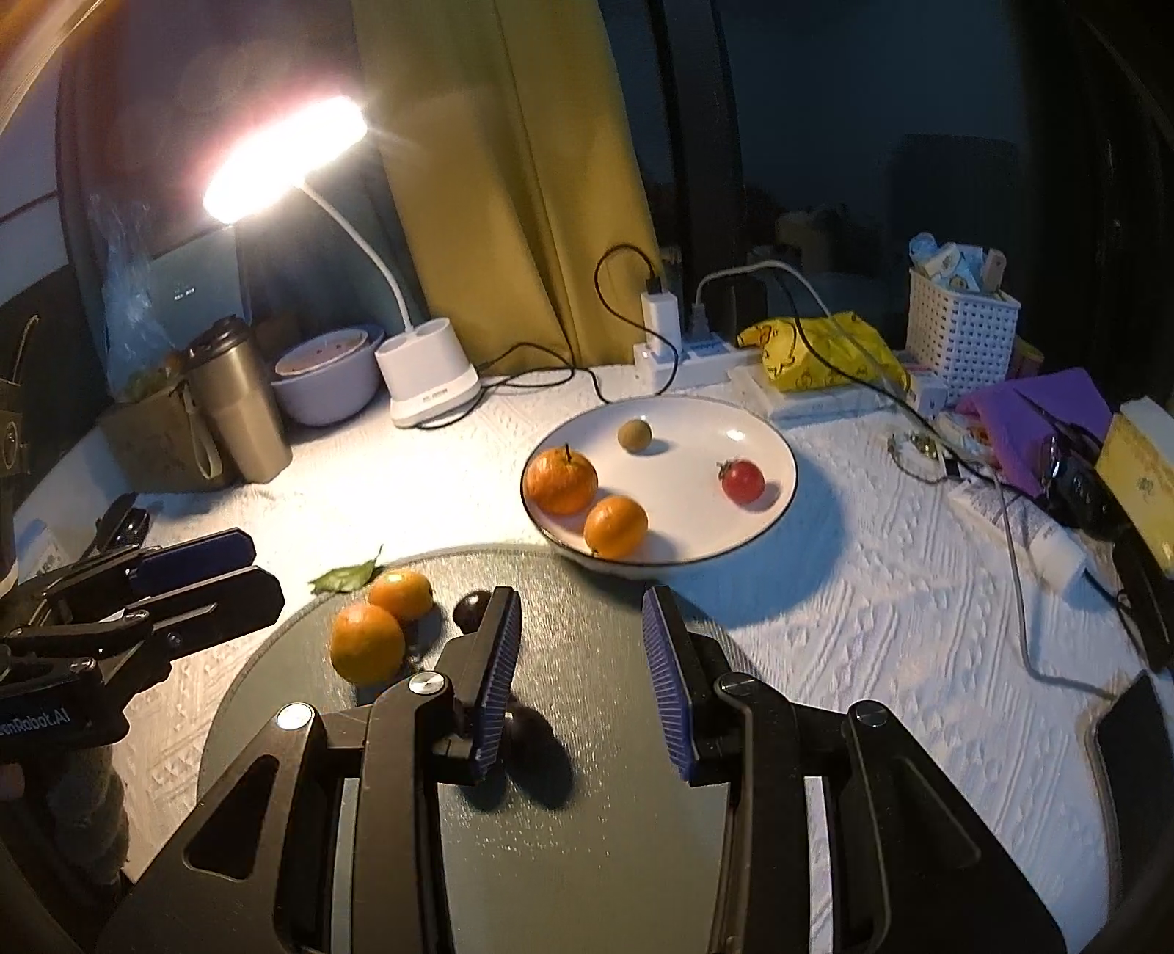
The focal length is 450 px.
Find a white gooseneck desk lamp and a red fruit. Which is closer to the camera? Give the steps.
White gooseneck desk lamp: at (430, 376), depth ≈ 46.1 cm
Red fruit: at (743, 485), depth ≈ 26.4 cm
Compare the depths: 26.4 < 46.1
Closer to the camera: red fruit
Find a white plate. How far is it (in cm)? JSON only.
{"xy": [695, 521], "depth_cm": 27.2}
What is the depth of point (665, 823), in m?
0.138
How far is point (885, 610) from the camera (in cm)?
19.6
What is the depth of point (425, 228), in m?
0.398
